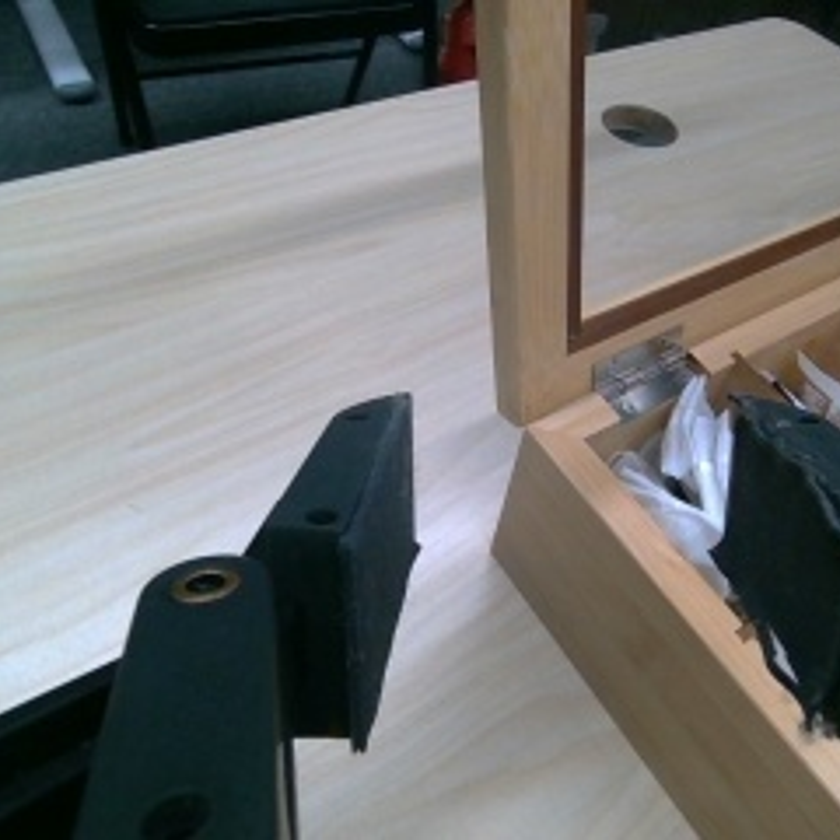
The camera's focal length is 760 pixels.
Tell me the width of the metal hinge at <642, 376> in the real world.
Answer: About 20 mm across.
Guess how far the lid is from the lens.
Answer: Roughly 225 mm from the viewpoint.
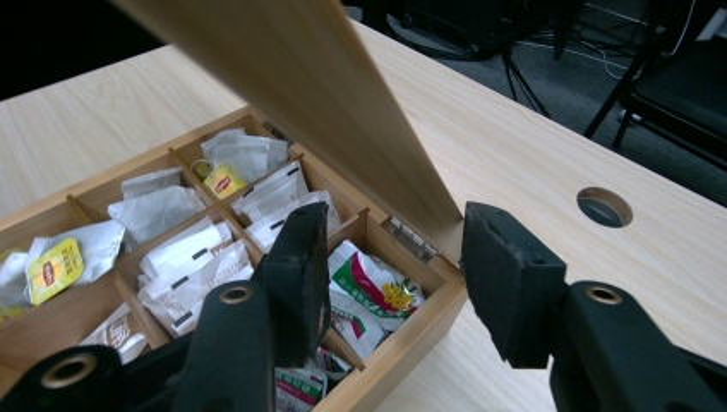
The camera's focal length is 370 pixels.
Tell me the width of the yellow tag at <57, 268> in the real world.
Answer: About 31 mm across.
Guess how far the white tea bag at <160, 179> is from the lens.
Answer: Roughly 263 mm from the viewpoint.
